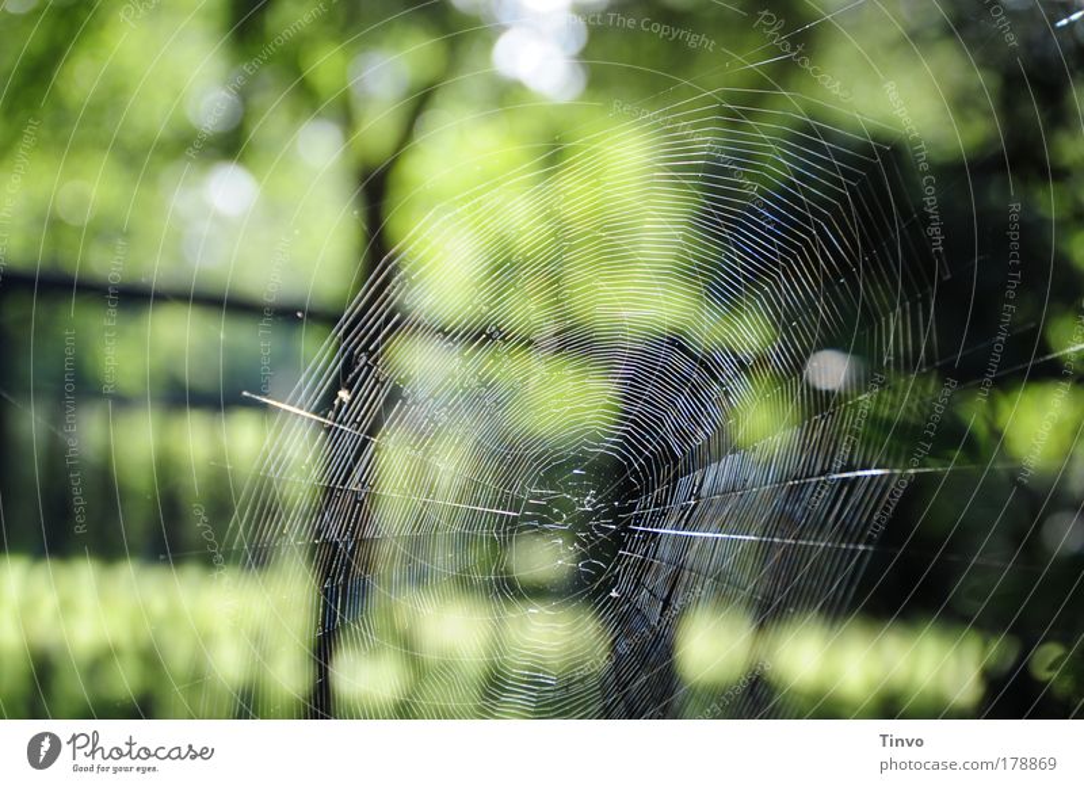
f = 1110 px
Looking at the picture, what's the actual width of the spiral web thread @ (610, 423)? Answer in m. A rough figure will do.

Around 0.33 m across.

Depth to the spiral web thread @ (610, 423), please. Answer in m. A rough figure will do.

Around 0.46 m.

